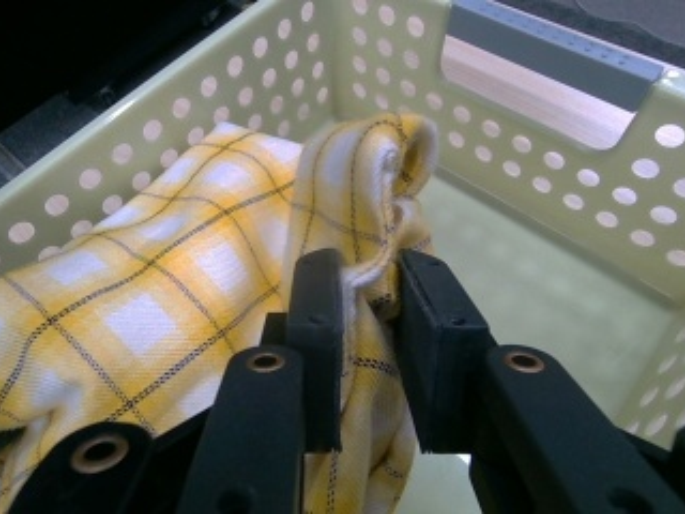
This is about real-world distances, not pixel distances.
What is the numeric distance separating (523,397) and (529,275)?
6.36 inches

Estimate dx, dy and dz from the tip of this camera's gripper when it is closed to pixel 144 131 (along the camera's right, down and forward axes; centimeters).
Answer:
(-8.1, -5.5, 6.4)

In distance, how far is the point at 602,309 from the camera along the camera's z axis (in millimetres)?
203

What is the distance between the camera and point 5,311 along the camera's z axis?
0.100 meters

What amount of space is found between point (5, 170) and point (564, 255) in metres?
1.266

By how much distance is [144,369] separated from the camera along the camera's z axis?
104 millimetres

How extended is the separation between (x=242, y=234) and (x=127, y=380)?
50mm

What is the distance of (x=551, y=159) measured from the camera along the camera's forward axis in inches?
7.81

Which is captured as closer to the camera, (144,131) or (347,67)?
(144,131)

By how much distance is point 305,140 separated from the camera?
0.260 meters

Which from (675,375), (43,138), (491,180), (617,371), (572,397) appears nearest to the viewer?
(572,397)

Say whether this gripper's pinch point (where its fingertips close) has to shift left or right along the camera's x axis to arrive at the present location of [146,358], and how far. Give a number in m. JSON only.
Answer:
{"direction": "left", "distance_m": 0.049}

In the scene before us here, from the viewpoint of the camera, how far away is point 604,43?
16.4cm

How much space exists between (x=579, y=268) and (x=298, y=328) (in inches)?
7.03

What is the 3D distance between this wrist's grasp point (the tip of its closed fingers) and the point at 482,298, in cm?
11.3

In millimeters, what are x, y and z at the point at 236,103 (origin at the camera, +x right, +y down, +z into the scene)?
(-47, -68, 206)

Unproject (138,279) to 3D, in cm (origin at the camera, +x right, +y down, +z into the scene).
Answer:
(-5.2, 0.6, 11.5)

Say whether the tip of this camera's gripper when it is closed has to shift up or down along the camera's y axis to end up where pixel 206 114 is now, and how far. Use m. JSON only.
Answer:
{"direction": "up", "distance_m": 0.067}

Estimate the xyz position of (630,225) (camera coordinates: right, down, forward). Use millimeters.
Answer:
(117, -13, 194)

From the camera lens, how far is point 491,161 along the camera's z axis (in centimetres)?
22.1

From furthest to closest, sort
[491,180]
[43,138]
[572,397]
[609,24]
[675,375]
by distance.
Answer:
[609,24], [43,138], [491,180], [675,375], [572,397]

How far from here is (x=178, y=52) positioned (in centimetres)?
126.2

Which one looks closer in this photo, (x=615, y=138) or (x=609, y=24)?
(x=615, y=138)

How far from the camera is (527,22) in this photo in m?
0.172

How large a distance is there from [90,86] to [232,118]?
3.748ft

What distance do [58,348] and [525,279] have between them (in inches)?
7.21

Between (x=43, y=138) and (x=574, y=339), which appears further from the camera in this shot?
(x=43, y=138)
